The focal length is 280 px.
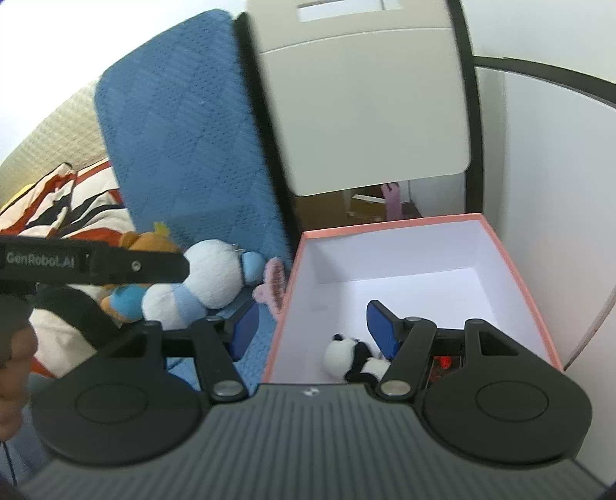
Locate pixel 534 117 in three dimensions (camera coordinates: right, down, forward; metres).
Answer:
(0.338, -0.196, 0.309)

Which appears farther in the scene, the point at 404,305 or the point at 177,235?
the point at 177,235

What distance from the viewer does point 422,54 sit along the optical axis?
12.40 inches

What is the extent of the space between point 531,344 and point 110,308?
0.671 m

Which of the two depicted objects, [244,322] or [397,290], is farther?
[397,290]

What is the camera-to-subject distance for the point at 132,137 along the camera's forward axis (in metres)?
0.434

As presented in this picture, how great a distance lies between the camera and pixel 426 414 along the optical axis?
49 millimetres

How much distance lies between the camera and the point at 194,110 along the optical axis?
1.304 ft

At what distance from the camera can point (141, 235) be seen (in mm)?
457

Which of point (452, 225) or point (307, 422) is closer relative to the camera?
point (307, 422)

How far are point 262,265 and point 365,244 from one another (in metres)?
0.192

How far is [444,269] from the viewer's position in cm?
47.7

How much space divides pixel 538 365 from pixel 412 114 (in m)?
0.389

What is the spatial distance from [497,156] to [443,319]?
34.5 centimetres

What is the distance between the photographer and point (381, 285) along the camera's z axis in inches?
19.42

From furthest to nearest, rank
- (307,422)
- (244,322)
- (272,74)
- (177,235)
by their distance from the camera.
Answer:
(177,235) → (272,74) → (244,322) → (307,422)

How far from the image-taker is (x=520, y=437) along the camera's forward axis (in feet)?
0.116

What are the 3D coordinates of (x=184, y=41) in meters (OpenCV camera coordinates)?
(-0.203, -0.323, 0.336)

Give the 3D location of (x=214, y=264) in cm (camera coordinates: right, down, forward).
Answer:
(-17.3, 3.3, 48.3)

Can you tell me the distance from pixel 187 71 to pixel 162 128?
112 millimetres

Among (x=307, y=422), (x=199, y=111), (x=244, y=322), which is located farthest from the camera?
(x=199, y=111)

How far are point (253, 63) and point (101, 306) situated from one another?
0.526 m

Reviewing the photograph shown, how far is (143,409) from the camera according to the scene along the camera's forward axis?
0.150 feet
